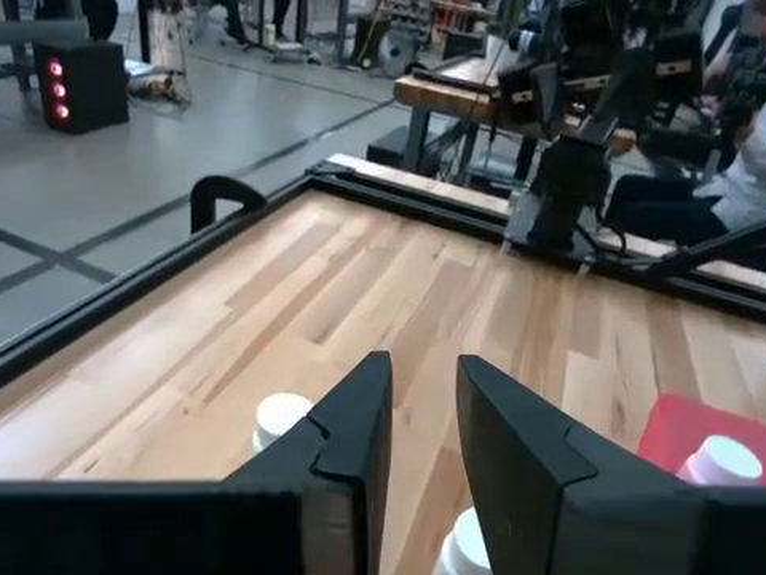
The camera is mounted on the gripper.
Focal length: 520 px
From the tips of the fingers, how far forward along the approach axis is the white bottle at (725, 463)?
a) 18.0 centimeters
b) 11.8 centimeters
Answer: a
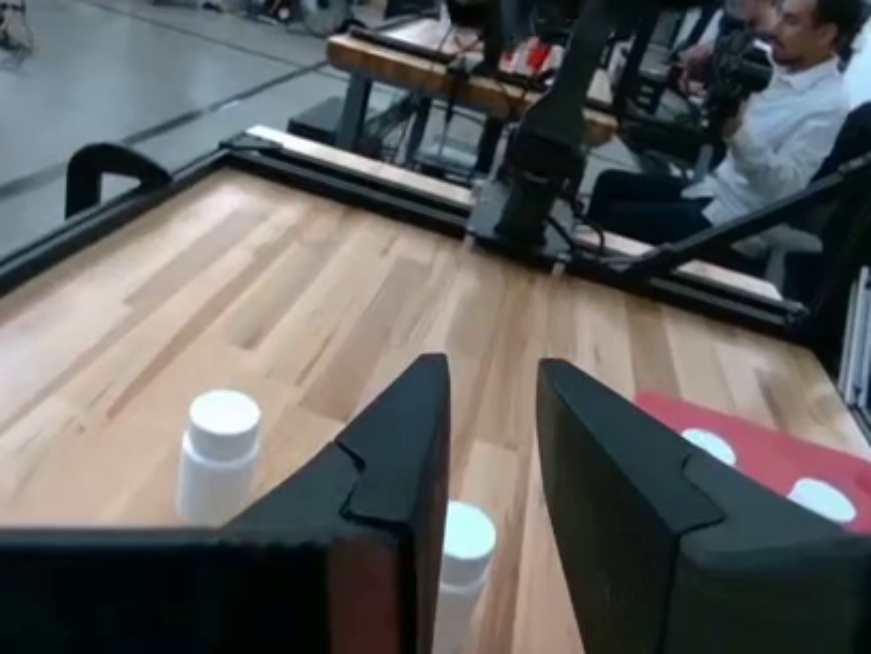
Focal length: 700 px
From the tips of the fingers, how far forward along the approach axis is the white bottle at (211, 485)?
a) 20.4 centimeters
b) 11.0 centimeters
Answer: a
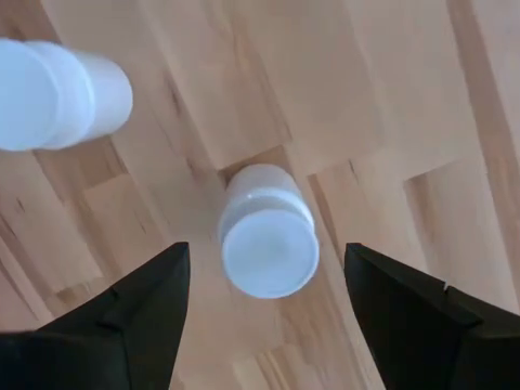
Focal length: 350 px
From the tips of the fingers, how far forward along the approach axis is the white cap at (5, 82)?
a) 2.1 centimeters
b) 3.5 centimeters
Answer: a
